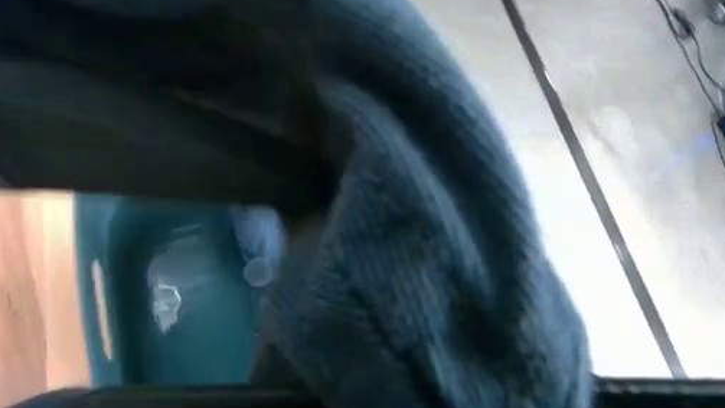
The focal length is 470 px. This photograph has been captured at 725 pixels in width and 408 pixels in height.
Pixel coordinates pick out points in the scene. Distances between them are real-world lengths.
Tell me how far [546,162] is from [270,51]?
1.927 metres

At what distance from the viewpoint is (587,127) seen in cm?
200.5

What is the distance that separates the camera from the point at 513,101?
192.0 centimetres

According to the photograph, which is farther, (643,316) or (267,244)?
(643,316)

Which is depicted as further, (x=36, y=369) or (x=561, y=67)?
(x=561, y=67)

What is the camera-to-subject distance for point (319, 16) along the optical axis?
59 mm

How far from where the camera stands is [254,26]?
6.3 cm

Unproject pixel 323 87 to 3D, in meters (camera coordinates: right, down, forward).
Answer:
(-0.005, -0.015, 0.062)

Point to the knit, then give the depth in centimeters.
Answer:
[381,173], 5.7 centimeters

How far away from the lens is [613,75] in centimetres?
223.3

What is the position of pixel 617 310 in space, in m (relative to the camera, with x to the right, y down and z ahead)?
(0.914, 0.382, 1.635)

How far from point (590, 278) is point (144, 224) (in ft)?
5.439

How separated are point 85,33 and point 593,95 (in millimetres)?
2374

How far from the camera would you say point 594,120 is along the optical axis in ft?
6.702

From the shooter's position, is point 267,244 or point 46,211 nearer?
point 267,244

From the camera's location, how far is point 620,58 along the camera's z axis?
2314mm

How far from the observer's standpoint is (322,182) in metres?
0.063

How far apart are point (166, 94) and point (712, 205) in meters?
2.575
